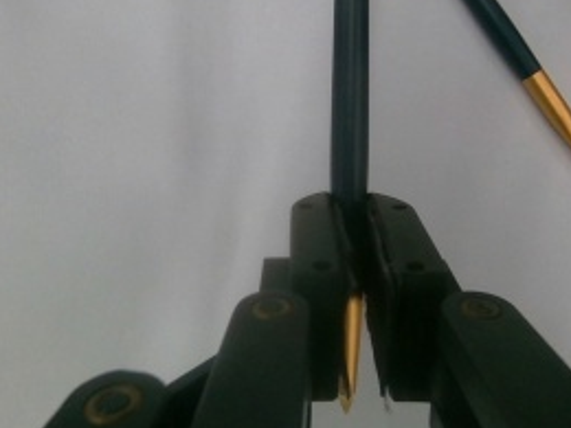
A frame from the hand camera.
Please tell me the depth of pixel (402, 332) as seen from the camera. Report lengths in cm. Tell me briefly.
The estimated depth of pixel (402, 332) from the camera is 6.9 cm.
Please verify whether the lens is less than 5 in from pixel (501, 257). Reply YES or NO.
NO
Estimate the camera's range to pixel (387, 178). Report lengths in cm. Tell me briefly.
The camera sees pixel (387, 178) at a depth of 15.9 cm.
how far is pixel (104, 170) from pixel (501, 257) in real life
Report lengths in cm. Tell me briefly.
Measured point to point, pixel (501, 257) and pixel (104, 170) are 13.6 cm apart.
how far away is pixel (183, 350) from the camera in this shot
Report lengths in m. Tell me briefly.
From the viewpoint of this photo, pixel (183, 350) is 0.159 m away.
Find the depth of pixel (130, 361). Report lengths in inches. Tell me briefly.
Along the camera's viewing axis, pixel (130, 361) is 6.2 in out.
